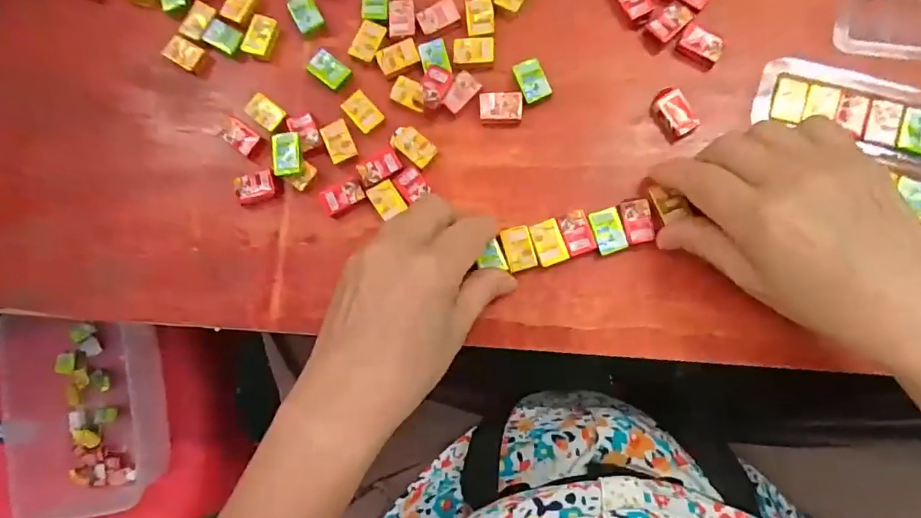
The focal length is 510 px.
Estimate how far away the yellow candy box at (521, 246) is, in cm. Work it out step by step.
Opposite edges: (512, 227), (525, 270)
True size ≈ 2.6 cm
Size in the image = √((525 - 512)² + (270 - 227)²) = 45 px
Distance = focal length × true size / size in the image = 510 × 2.6 / 45 = 29.5 cm
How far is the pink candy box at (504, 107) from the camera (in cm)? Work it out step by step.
Opposite edges: (479, 107), (523, 107)
True size ≈ 2.7 cm
Size in the image = 523 - 479 = 44 px
Distance = focal length × true size / size in the image = 510 × 2.7 / 44 = 31.3 cm
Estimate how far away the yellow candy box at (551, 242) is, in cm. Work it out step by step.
Opposite edges: (541, 222), (556, 264)
True size ≈ 2.6 cm
Size in the image = √((556 - 541)² + (264 - 222)²) = 45 px
Distance = focal length × true size / size in the image = 510 × 2.6 / 45 = 29.5 cm
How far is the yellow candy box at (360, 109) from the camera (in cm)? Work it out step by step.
Opposite edges: (349, 96), (376, 127)
True size ≈ 2.6 cm
Size in the image = √((376 - 349)² + (127 - 96)²) = 41 px
Distance = focal length × true size / size in the image = 510 × 2.6 / 41 = 32.3 cm
